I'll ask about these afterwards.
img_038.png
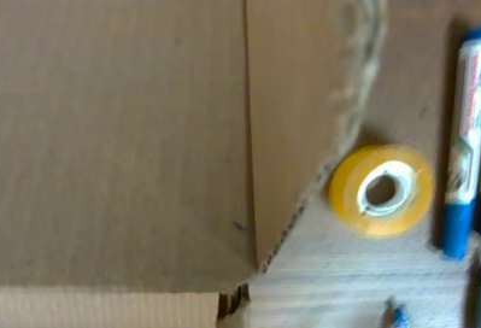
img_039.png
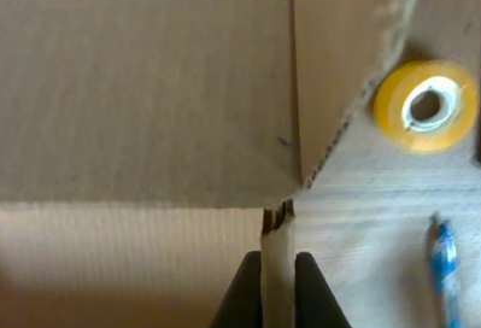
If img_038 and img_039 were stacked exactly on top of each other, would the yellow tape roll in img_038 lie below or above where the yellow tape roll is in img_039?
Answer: below
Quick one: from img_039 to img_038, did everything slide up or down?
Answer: down
